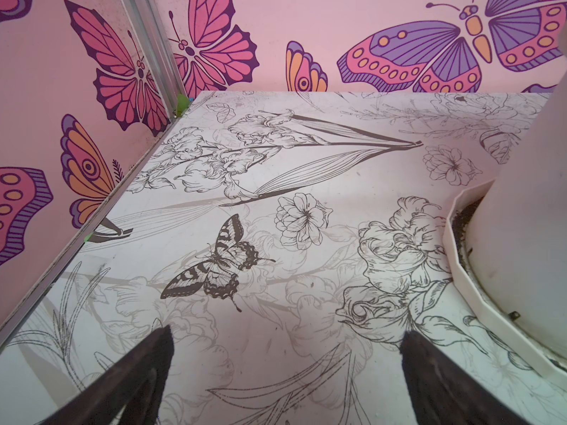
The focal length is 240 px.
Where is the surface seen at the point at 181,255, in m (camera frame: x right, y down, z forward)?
(-0.090, 0.035, 0.213)

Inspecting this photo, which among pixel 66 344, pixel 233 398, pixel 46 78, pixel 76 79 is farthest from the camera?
pixel 76 79

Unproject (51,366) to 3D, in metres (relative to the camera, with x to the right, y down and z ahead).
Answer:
(-0.158, 0.098, 0.165)

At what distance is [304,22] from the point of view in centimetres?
34.5

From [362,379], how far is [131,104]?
0.44 meters

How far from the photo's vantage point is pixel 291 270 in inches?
7.70

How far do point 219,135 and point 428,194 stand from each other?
26.4cm

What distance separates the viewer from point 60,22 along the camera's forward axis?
262 millimetres

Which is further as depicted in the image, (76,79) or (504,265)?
(76,79)

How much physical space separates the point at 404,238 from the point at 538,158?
10.0 centimetres

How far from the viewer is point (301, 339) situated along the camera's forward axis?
164 millimetres

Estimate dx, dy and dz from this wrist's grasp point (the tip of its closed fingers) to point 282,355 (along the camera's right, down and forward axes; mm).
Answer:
(0, 39, 64)

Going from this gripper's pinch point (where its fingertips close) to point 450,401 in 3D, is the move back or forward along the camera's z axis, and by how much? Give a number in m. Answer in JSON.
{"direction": "back", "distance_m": 0.028}

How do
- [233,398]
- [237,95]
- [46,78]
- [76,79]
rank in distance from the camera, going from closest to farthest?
1. [233,398]
2. [46,78]
3. [76,79]
4. [237,95]

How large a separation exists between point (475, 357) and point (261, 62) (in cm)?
42.9

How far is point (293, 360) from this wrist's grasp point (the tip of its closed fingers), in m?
0.07

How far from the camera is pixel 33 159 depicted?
24.9cm

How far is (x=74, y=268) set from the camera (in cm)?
21.2

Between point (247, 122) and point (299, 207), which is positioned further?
point (247, 122)

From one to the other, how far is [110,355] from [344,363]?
0.16m

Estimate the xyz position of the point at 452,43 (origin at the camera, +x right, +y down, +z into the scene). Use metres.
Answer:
(0.239, -0.225, 0.332)

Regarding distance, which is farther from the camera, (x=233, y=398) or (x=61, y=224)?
(x=61, y=224)

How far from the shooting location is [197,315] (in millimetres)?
179

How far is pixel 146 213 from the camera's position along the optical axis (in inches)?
9.73

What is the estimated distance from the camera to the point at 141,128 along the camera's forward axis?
391mm

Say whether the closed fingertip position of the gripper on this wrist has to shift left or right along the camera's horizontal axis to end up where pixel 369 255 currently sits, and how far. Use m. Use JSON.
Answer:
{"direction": "right", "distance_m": 0.071}

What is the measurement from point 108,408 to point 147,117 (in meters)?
0.43
